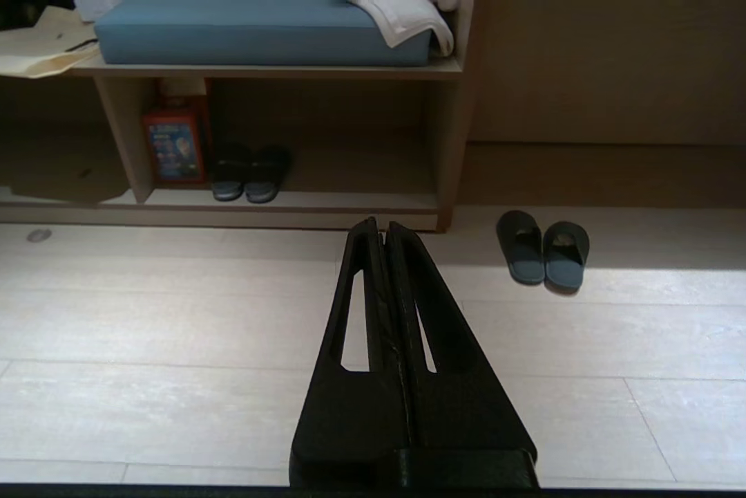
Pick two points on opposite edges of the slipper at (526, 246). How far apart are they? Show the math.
Physical span ≈ 10.2 cm
Endpoints: (504, 253), (542, 242)
Span in the image = √((542 − 504)² + (253 − 242)²) = 40 px
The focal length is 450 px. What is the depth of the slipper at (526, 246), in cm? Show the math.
Depth = focal length × physical span ÷ span in the image = 450 × 10.2 ÷ 40 = 114.8 cm
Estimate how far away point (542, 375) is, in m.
0.87
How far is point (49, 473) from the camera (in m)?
0.71
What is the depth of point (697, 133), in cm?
154.1
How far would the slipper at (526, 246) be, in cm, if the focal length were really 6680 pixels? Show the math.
Depth = focal length × physical span ÷ span in the image = 6680 × 10.2 ÷ 40 = 1703.4 cm
